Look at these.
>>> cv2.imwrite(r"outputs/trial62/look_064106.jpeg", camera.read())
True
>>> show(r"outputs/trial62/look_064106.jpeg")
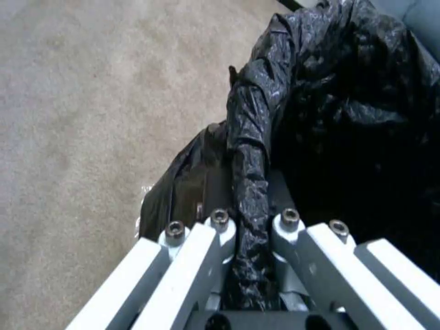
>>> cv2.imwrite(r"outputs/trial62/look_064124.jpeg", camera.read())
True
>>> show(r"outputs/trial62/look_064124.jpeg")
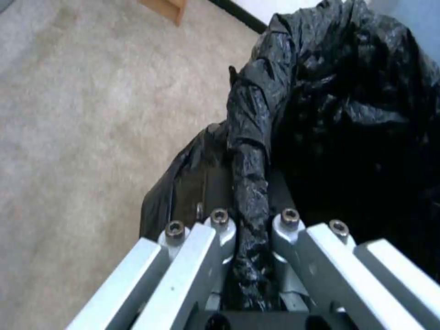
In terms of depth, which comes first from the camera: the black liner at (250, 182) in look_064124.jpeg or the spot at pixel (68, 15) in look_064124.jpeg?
the black liner at (250, 182) in look_064124.jpeg

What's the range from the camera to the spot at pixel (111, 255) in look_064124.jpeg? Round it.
approximately 40 cm

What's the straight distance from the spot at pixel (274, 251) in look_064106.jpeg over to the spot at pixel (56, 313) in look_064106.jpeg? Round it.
approximately 37 cm

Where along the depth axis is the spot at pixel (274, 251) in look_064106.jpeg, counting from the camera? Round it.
approximately 9 cm

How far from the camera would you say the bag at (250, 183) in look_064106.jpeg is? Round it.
approximately 10 cm

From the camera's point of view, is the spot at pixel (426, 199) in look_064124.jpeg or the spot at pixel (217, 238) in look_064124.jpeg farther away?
the spot at pixel (426, 199) in look_064124.jpeg

